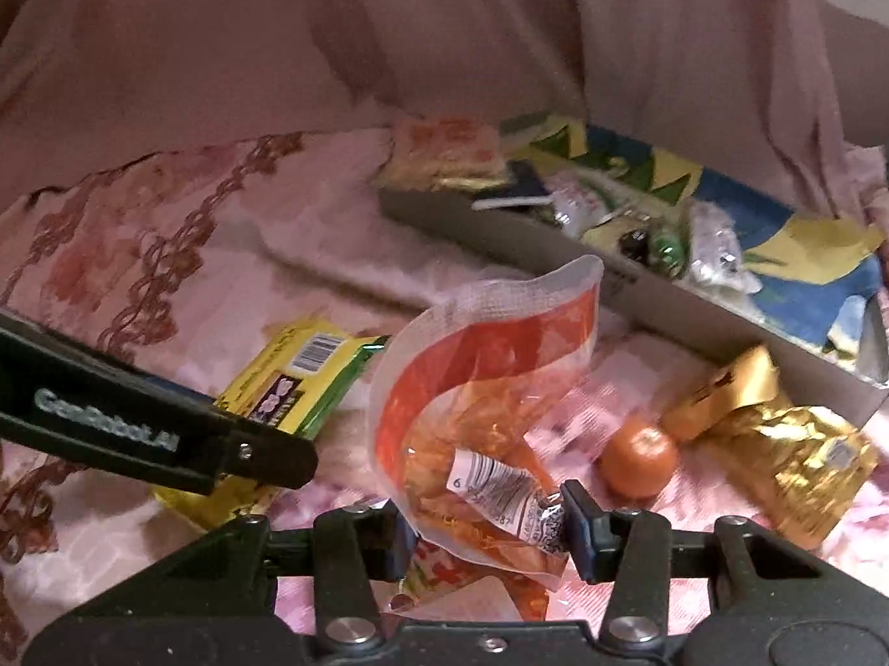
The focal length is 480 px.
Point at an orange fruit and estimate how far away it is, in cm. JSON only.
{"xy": [640, 459], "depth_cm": 20.3}
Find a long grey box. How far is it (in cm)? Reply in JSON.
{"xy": [649, 292], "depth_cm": 24.9}
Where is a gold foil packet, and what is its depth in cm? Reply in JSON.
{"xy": [785, 453], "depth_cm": 20.1}
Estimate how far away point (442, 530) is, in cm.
11.1
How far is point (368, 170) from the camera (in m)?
0.357
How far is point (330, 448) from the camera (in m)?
0.207
